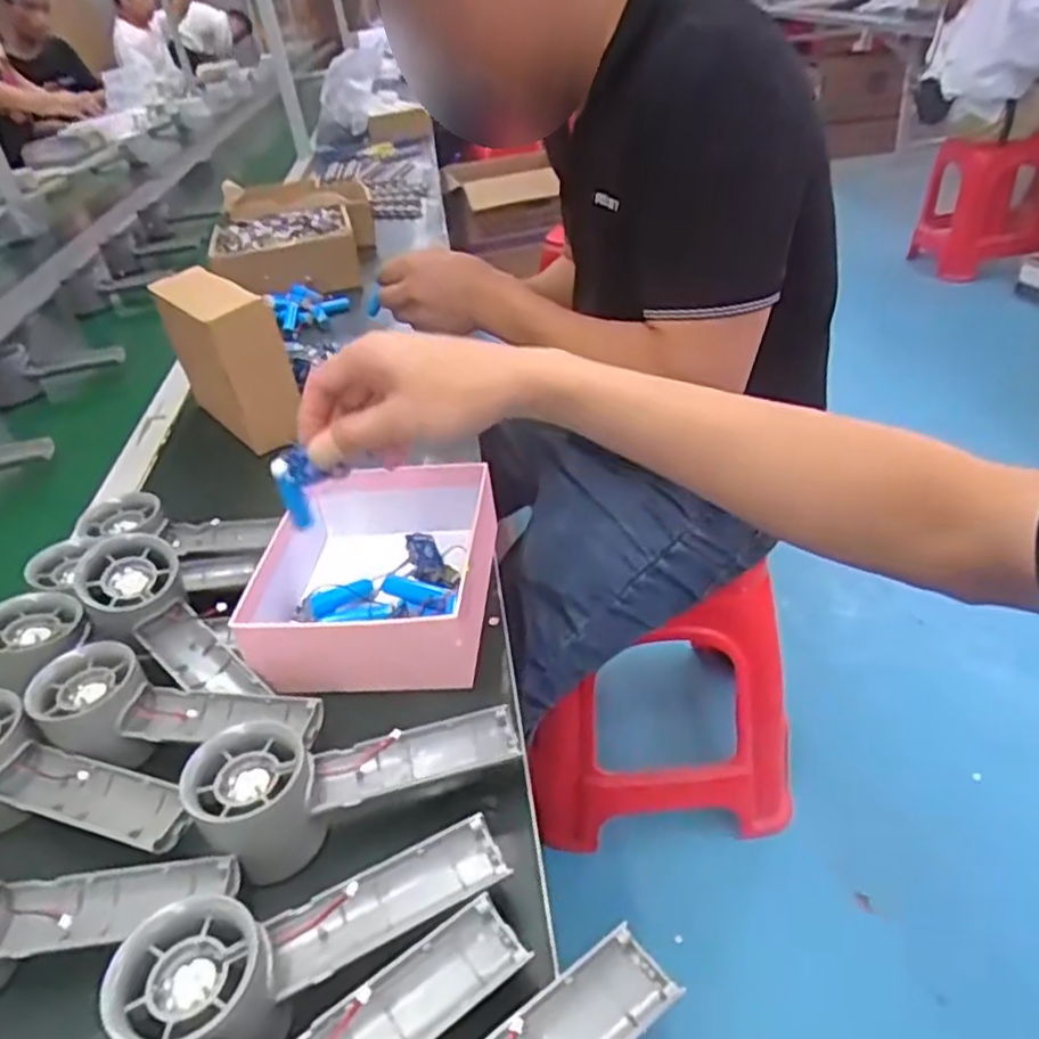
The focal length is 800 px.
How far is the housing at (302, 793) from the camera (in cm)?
40.5
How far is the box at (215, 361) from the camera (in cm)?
75.3
